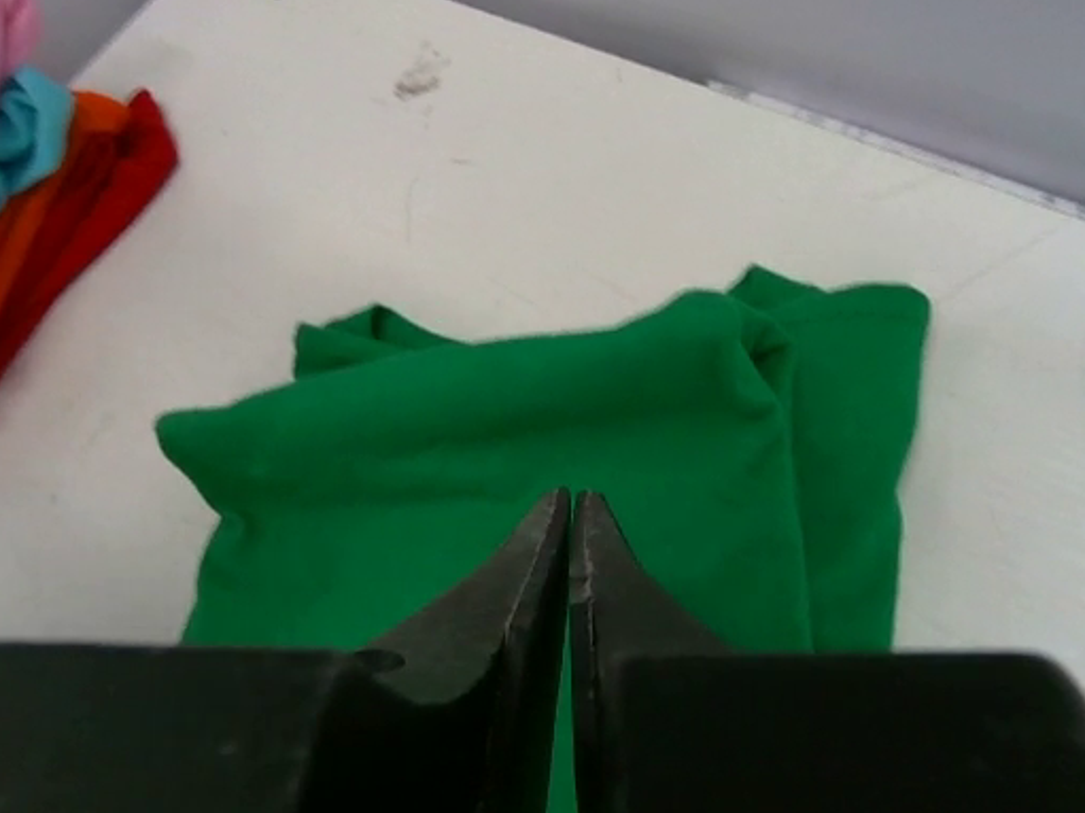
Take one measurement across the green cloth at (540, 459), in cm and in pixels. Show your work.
Physical span: about 25.4 cm
Endpoints: (170, 459), (903, 459)
Span in pixels = 903 - 170 = 733 px
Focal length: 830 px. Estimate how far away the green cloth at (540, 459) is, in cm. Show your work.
Distance = focal length * physical span / span in pixels = 830 * 25.4 / 733 = 28.8 cm
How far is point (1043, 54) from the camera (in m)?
0.253
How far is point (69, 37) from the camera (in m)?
0.580
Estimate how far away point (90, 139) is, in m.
0.436
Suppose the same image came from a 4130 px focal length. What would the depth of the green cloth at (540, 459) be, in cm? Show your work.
Distance = focal length * physical span / span in pixels = 4130 * 25.4 / 733 = 143.1 cm
